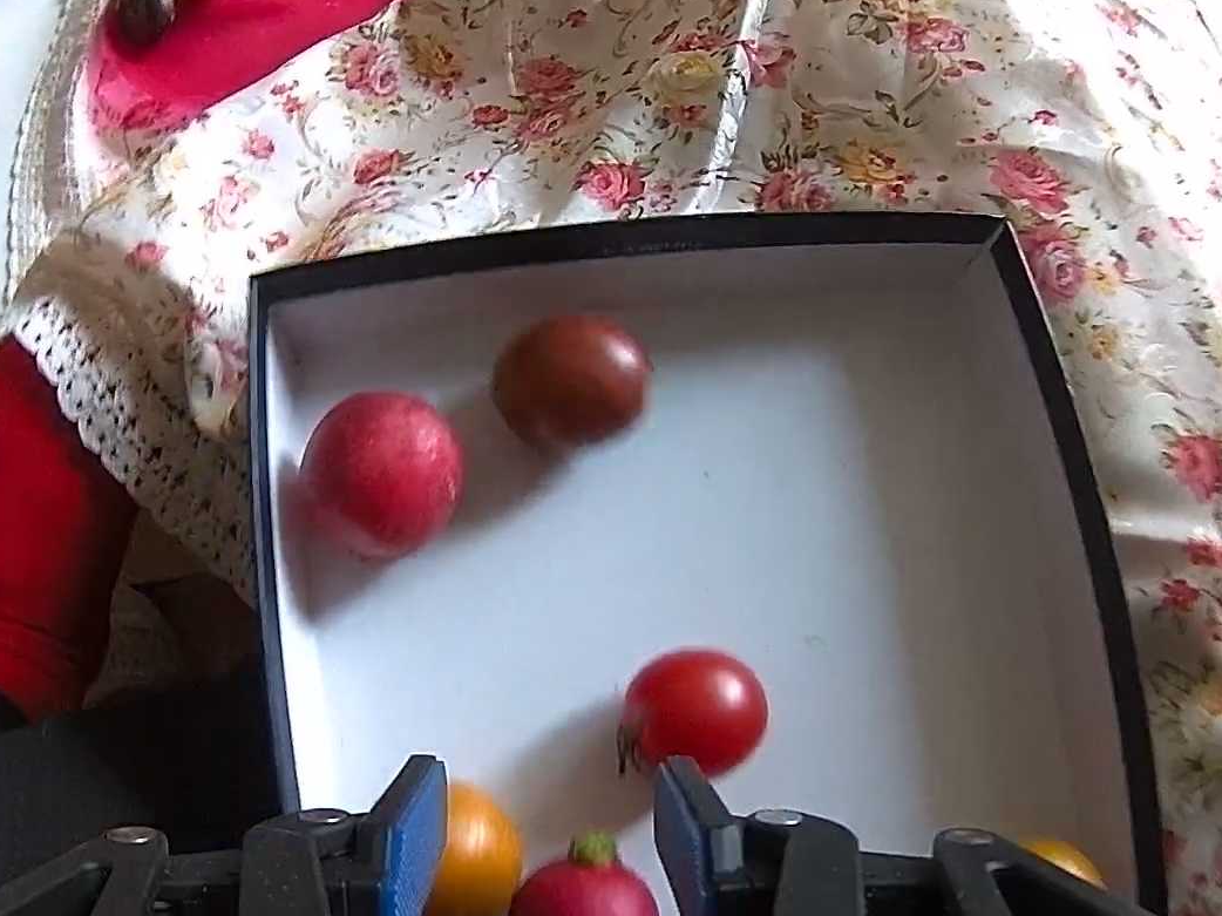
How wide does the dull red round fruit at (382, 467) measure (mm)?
That'd be about 39 mm.

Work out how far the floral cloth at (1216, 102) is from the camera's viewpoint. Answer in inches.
Roughly 10.2 in from the viewpoint.

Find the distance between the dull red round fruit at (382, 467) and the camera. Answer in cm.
Roughly 19.6 cm from the viewpoint.

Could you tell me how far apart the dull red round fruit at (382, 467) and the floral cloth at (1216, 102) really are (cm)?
The distance is about 37.9 cm.

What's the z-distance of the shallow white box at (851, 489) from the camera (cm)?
Somewhere near 23.3 cm.

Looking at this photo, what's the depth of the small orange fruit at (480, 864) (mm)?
I'd say 183 mm.

